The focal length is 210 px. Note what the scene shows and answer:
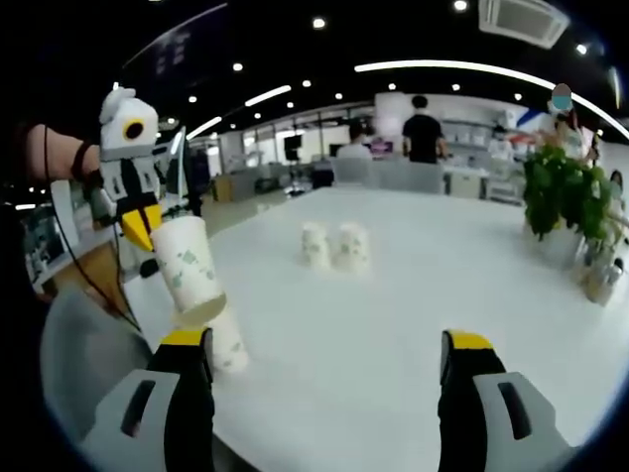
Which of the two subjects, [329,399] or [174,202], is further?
[174,202]

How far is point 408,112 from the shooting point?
3882 millimetres

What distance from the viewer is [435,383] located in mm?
161

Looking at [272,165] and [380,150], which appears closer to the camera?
[380,150]

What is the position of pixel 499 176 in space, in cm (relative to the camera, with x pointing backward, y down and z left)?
(-182.0, -78.3, -232.7)

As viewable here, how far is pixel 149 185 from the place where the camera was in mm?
184

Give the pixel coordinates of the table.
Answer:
(414, 325)

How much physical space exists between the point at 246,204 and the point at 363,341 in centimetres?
480.6

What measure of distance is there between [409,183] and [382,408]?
43.82 inches

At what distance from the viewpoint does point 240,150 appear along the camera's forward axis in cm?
553.1

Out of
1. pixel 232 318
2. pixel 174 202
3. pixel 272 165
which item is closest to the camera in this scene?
pixel 232 318

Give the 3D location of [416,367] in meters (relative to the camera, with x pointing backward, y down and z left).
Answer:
(-0.189, 0.153, -0.116)

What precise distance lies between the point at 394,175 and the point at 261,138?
5422 mm

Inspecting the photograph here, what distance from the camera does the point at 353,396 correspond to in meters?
0.17

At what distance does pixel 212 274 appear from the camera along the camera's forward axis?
0.624 ft

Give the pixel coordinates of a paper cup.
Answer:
[188,268]

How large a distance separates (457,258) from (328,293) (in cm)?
29.9

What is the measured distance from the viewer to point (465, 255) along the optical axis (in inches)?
15.56

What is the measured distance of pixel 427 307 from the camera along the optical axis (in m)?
0.28
